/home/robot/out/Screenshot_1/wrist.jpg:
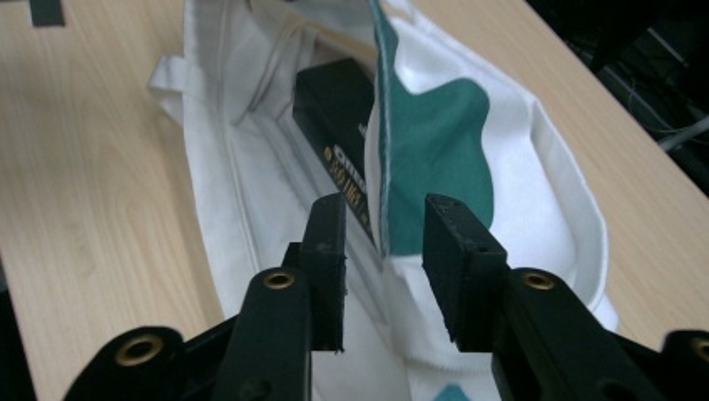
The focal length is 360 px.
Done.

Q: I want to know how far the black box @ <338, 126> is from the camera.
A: 0.251 metres
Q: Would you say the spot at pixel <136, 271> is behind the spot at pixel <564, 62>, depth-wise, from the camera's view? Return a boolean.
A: false
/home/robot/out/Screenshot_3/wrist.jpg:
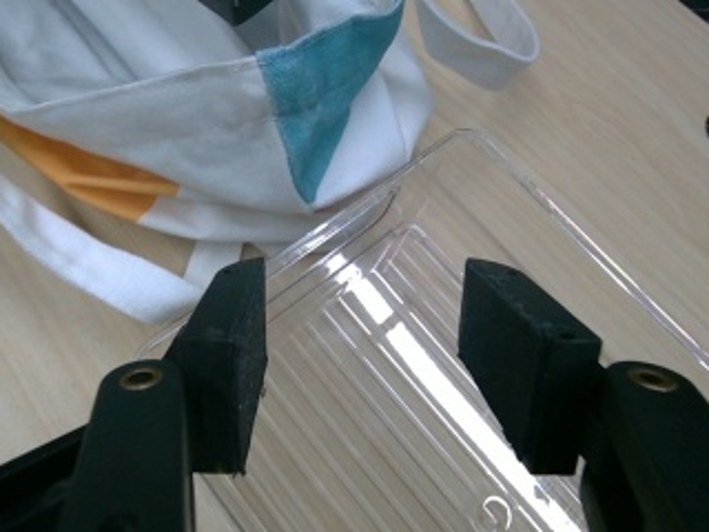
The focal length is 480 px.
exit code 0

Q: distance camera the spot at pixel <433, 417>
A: 0.225 metres
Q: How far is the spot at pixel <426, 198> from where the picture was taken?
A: 0.275 metres
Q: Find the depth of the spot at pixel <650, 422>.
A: 0.063 metres
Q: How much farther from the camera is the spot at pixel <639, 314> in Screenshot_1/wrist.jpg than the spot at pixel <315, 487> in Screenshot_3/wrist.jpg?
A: 0.109 metres
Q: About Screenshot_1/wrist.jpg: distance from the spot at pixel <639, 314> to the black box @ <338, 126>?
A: 0.305 metres
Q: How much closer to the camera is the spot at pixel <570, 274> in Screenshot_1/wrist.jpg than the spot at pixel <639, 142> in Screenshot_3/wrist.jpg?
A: 0.071 metres
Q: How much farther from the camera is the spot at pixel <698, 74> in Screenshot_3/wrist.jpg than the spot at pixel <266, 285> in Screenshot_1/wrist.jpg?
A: 0.299 metres
